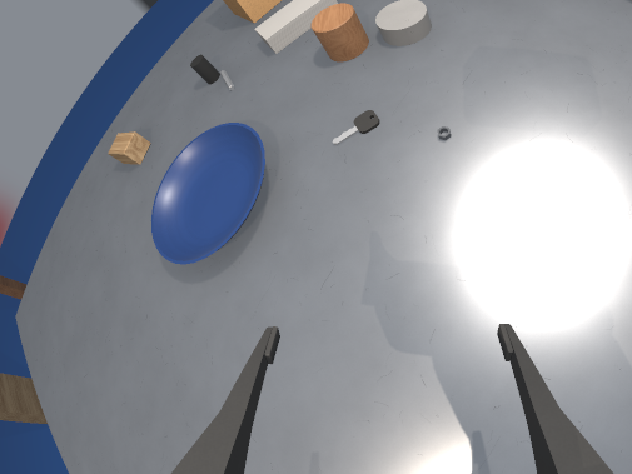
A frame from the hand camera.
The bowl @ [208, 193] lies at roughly 377 mm from the camera.
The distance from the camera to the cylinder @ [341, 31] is 328 mm.
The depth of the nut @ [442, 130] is 279 mm.
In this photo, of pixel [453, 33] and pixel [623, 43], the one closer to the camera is pixel [623, 43].
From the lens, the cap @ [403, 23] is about 319 mm away.
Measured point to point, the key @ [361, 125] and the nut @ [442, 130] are 71 mm apart.
